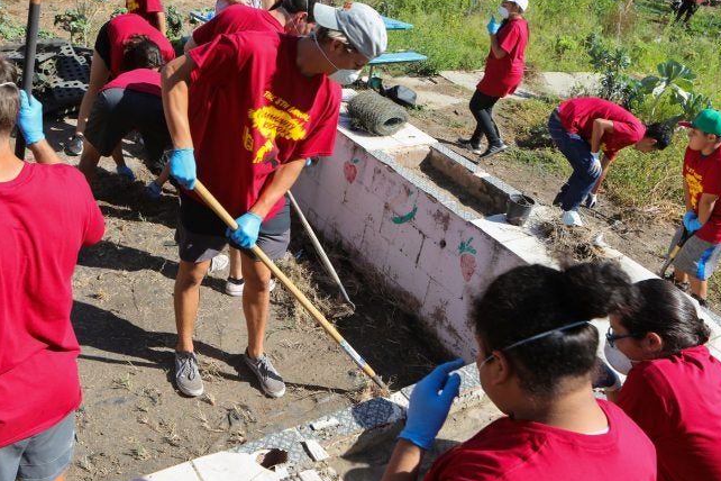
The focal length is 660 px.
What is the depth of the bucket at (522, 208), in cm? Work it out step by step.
Edge pixels: (525, 194), (511, 225)
Physical size ≈ 20.3 cm
Apparent size = √((525 − 511)² + (225 − 194)²) = 34 px
Distance = focal length × physical size / apparent size = 660 × 20.3 / 34 = 394.1 cm
